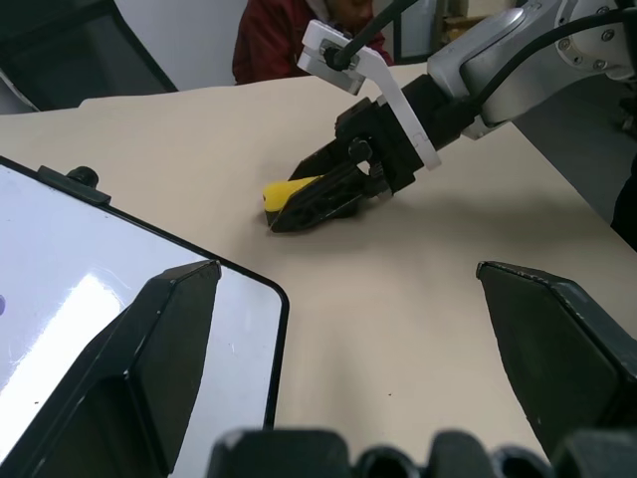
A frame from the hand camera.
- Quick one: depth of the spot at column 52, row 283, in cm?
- 16.4cm
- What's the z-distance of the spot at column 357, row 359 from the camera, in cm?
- 20.7cm
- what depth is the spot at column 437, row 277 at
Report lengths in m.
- 0.243m
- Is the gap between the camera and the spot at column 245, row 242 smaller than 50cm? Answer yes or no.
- yes
